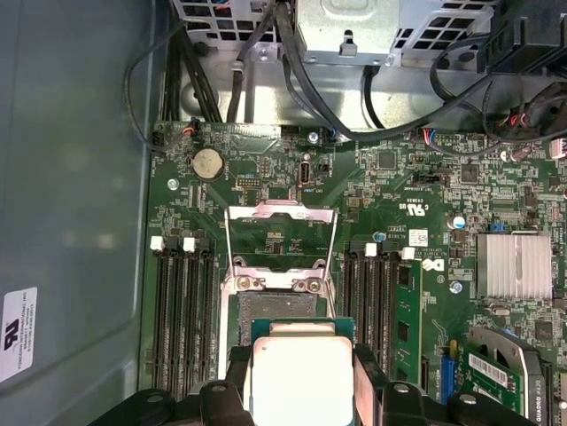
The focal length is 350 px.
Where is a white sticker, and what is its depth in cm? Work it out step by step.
Location: (19, 330)
Edges: (15, 374), (20, 290)
Span in pixels = √((20 - 15)² + (374 - 290)²) = 84 px
True span ≈ 3.0 cm
Depth = focal length · true span / span in pixels = 350 · 3.0 / 84 = 12.5 cm
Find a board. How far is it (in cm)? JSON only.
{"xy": [266, 191], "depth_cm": 24.0}
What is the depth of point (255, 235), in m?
0.24
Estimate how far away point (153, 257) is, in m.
0.23
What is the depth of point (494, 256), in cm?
23.0
